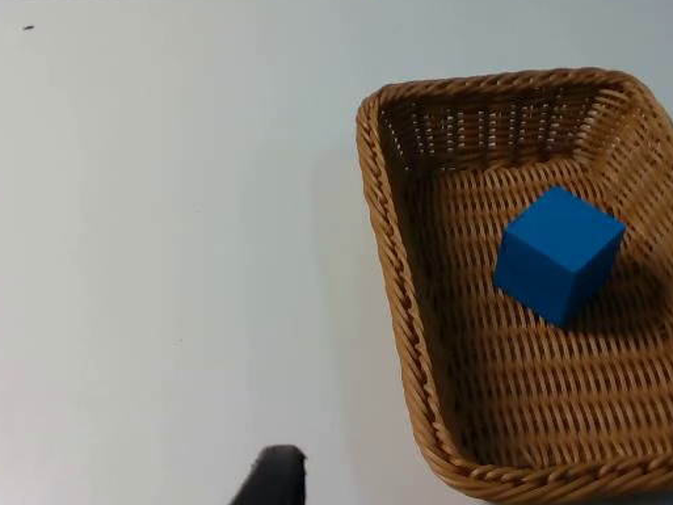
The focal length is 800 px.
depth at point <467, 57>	67.9 centimetres.
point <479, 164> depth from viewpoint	57.1 centimetres.
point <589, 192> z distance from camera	55.6 centimetres.
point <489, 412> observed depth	43.9 centimetres.
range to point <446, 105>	54.5 centimetres.
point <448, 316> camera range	48.5 centimetres.
